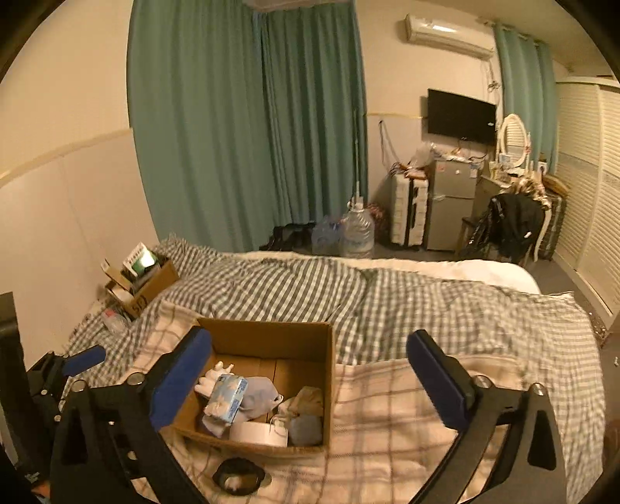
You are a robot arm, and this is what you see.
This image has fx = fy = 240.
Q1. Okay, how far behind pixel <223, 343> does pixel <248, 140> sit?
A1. 1.30 m

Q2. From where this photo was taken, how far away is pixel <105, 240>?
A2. 0.60 m

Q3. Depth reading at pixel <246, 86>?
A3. 1.53 m

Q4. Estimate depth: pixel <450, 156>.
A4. 1.60 m

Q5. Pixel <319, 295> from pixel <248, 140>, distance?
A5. 1.62 m

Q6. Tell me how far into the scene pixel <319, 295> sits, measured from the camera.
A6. 0.53 m

